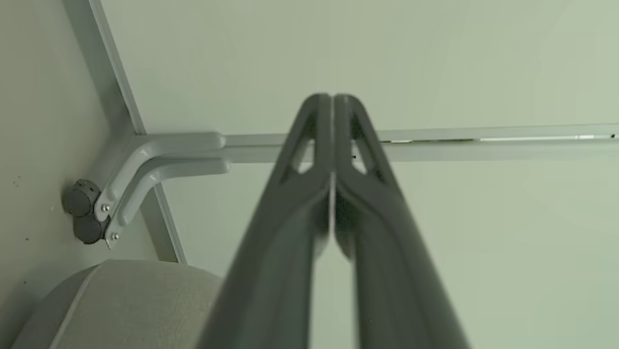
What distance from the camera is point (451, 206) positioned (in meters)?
1.092

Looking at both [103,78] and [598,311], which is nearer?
[103,78]

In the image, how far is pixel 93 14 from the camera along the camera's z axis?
81.4 centimetres

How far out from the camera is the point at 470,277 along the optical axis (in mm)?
1254

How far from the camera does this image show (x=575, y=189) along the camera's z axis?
1036mm

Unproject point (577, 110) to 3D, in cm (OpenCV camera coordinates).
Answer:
(50.0, -11.7, 90.0)

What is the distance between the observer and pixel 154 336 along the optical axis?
2.223ft

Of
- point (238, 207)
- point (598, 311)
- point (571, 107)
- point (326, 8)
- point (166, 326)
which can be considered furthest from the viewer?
point (598, 311)

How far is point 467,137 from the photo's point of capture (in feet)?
3.149

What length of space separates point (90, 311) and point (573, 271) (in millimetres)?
1054

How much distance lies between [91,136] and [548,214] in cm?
96.0

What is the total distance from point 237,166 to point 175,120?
0.160 metres

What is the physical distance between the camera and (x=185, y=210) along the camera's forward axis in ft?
3.791

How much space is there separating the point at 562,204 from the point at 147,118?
0.883m

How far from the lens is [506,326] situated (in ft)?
4.550

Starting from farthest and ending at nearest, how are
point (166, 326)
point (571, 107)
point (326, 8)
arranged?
point (571, 107)
point (326, 8)
point (166, 326)

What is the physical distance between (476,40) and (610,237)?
0.620m

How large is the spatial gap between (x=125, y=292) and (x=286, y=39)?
0.462m

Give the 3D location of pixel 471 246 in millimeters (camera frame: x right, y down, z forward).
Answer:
(376, 161, 1176)

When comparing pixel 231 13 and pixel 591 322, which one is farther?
pixel 591 322

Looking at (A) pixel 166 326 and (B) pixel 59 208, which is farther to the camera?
(B) pixel 59 208

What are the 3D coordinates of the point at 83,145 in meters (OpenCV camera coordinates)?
(-0.418, -0.056, 0.927)

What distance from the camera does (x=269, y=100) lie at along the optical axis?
92.9 cm
